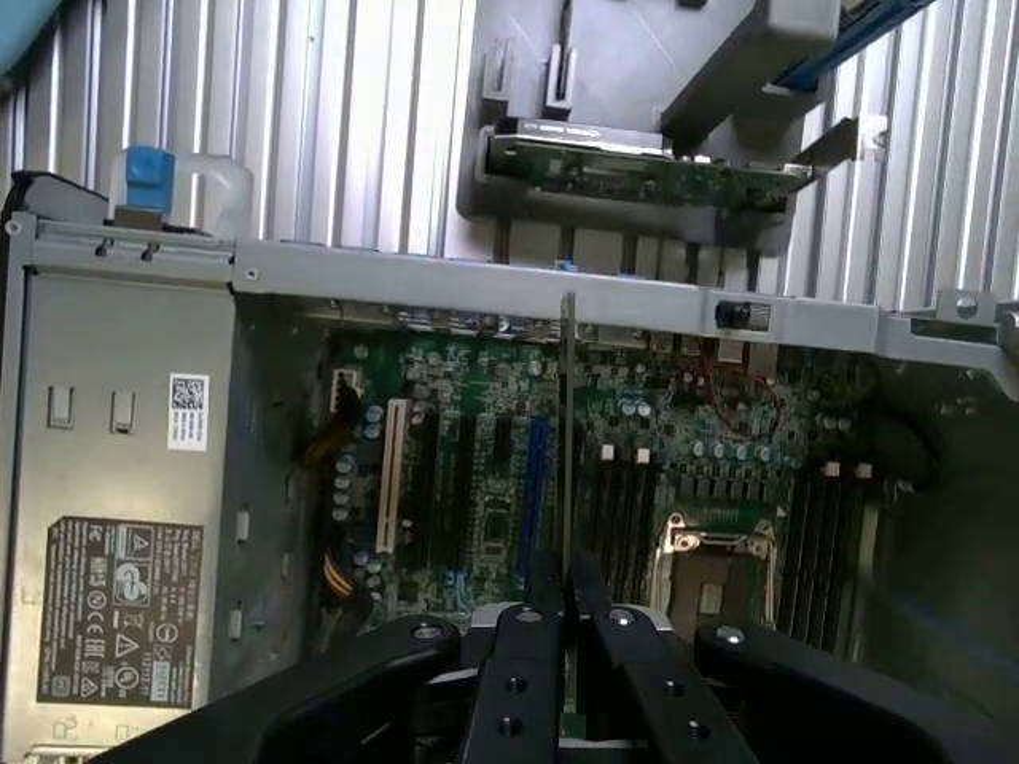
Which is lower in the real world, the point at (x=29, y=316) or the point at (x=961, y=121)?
The point at (x=961, y=121).
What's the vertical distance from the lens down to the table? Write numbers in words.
Thirty-eight centimetres.
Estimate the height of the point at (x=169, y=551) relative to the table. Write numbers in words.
Sixteen centimetres.
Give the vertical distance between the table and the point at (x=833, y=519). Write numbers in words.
Two centimetres.
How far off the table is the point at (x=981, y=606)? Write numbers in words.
Ten centimetres.
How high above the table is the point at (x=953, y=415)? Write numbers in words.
Eight centimetres.
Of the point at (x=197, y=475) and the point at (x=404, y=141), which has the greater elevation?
The point at (x=197, y=475).
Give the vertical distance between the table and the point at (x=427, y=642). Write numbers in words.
Twenty-eight centimetres.
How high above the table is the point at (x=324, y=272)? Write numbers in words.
Seventeen centimetres.
